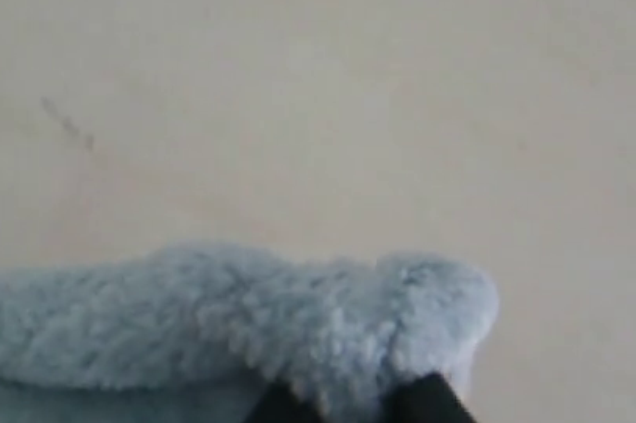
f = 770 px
- What is the two-direction offset between the gripper axis and the towel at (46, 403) in centimeters? No need to be exact.
= 6 left, then 2 down
- Is the towel beyond where the jaws end up after a 3 cm advance along their pointing direction? Write 1 for yes and 0 for no.
= 0
